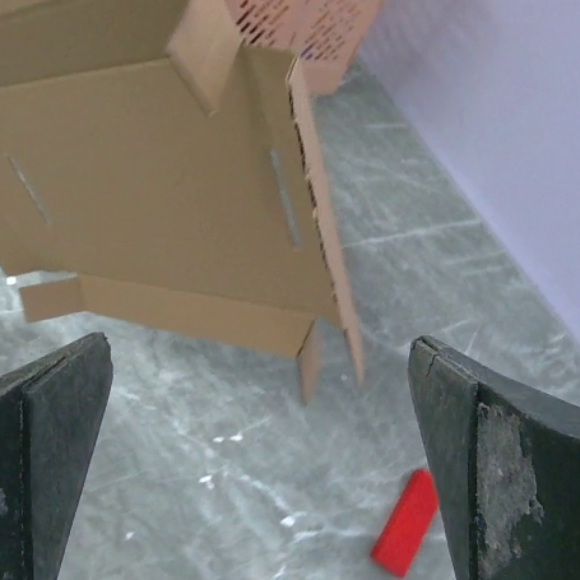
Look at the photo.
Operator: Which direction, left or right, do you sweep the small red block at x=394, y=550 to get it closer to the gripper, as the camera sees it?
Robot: Left.
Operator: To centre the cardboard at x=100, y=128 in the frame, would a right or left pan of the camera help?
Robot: Left.
